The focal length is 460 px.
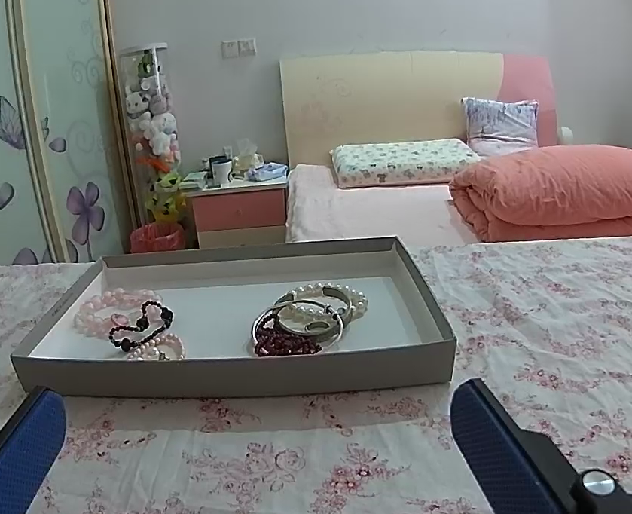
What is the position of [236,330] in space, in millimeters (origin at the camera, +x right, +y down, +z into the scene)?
(-67, 62, 386)

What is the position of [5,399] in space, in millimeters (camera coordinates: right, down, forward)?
(-239, 114, 293)

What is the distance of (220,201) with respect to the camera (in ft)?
6.85

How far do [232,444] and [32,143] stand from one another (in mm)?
1634

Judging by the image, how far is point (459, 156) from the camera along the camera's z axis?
6.438 feet

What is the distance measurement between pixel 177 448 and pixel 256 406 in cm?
6.1

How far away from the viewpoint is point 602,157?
48.70 inches

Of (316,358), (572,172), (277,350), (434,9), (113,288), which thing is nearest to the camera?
(316,358)

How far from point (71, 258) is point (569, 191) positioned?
5.917ft

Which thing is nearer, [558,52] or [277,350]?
[277,350]

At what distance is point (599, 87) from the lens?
225.2 cm

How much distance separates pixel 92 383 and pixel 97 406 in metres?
0.02

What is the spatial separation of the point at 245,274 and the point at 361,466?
27.9 centimetres

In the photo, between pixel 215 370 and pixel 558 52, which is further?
pixel 558 52

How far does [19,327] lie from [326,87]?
204.3cm

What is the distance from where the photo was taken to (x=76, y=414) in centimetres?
28.4

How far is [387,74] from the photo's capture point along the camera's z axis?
2.18m

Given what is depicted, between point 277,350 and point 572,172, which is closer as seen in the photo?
point 277,350

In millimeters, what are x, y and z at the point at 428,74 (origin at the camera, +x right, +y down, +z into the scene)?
(587, -907, 2176)

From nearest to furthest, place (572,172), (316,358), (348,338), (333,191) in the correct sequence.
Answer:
(316,358)
(348,338)
(572,172)
(333,191)

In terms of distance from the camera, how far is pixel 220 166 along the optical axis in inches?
85.03

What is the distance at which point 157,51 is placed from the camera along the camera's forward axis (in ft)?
6.60

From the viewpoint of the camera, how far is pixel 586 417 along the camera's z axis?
0.25 metres
